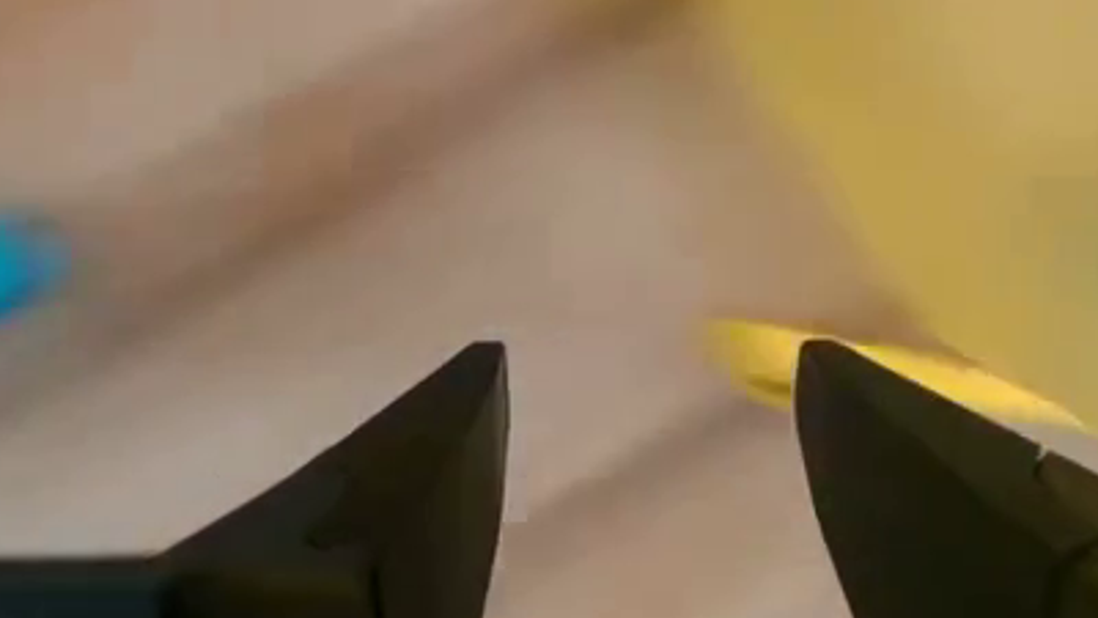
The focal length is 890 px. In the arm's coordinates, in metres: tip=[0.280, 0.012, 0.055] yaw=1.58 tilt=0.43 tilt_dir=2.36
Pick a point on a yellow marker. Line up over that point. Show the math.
Yellow marker: at (767, 355)
Where the gripper would land: (526, 317)
Error right in the picture ≈ 0.052 m
Error up in the picture ≈ -0.010 m
Picture right, in the arm's axes = (cos(yaw), sin(yaw)) = (cos(1.58), sin(1.58)) = (-0.009, 1.000)
Picture up, in the arm's axes = (-sin(yaw), cos(yaw)) = (-1.000, -0.009)
Move = error right · picture right + error up · picture up = 0.052 · (-0.009, 1.000) + (-0.010) · (-1.000, -0.009) = (0.010, 0.052) m
Target = tip + move = (0.280, 0.012) + (0.010, 0.052) = (0.290, 0.064) m
Length of the move = √(0.010² + 0.052²) = 0.053 m
Lined up already (within 0.02 m)? 0.053 ≥ 0.02, so no
